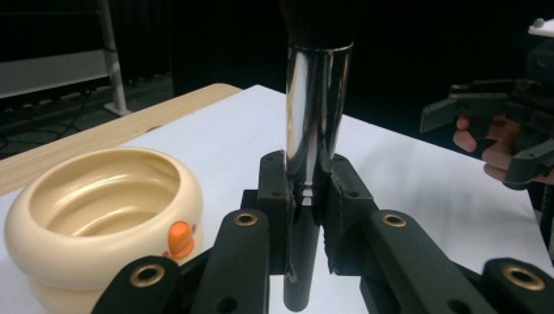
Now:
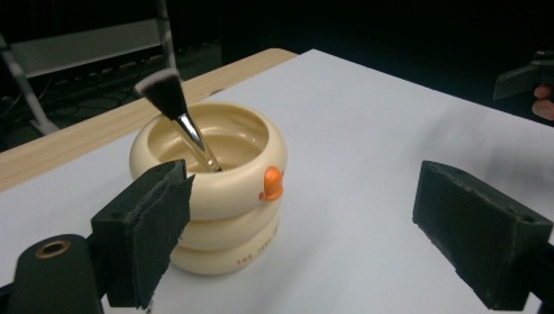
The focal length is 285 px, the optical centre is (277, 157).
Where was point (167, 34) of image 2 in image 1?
[115, 66]
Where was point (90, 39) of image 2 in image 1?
[24, 69]
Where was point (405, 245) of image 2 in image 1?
[338, 286]
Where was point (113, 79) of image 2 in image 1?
[51, 110]
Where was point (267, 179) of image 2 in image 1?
[172, 237]
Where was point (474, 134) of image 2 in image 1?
[405, 166]
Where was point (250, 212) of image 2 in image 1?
hidden
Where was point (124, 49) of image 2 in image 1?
[65, 79]
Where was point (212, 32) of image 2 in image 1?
[164, 64]
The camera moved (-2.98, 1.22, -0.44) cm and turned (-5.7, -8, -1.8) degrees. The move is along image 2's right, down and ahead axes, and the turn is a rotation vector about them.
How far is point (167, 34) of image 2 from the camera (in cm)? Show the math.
Match in image 1: (115, 66)
Lens distortion: small
With the camera's turn undone = (115, 66) rotated by (5.7, 8, 1.8) degrees = (162, 36)
Shift in x = 162 - 167 = -5 px, too small to triangulate
Depth ≈ 155.4 cm
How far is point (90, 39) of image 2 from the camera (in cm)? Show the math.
Match in image 1: (24, 69)
Lens distortion: small
With the camera's turn undone = (24, 69) rotated by (5.7, 8, 1.8) degrees = (83, 41)
Shift in x = 83 - 90 = -7 px, too small to triangulate
Depth ≈ 137.5 cm
